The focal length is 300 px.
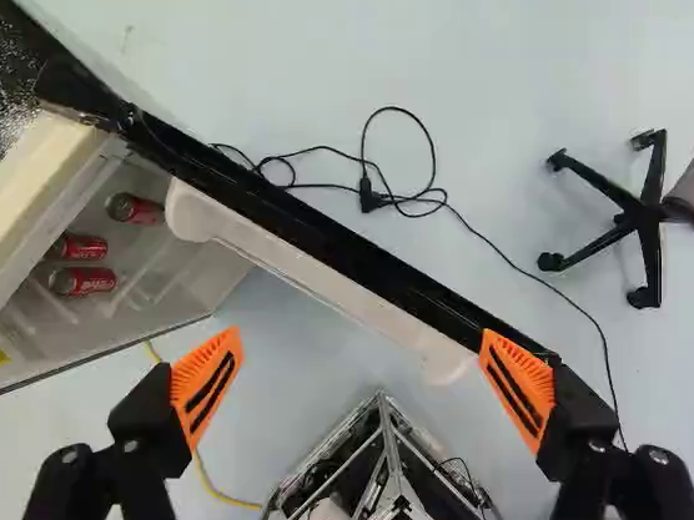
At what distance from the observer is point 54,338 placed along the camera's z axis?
0.542 metres

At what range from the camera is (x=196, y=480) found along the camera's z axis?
1.070 metres

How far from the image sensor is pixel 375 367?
1070mm

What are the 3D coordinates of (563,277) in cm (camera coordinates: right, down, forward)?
(81.0, 6.5, 107.3)

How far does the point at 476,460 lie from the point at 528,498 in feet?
0.838

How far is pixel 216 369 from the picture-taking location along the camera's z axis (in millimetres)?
148

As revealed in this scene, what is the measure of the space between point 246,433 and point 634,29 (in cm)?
213.0

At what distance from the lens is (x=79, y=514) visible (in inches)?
3.65

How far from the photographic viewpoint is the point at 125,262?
27.07 inches

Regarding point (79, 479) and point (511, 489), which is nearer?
point (79, 479)

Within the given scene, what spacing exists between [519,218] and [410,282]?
3.290 ft

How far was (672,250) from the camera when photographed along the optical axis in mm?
1072

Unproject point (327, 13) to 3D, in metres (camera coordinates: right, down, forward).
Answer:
(-0.070, -0.905, 1.114)

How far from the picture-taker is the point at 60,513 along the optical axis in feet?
0.273

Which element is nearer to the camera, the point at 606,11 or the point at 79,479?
the point at 79,479

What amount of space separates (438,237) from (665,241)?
0.899 m

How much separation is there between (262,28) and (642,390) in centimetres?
197.4

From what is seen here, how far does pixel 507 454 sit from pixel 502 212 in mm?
902

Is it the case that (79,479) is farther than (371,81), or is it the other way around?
(371,81)

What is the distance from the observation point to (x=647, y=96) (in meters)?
1.082

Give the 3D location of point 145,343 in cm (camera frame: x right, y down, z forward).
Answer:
(-71.6, 29.8, 108.2)
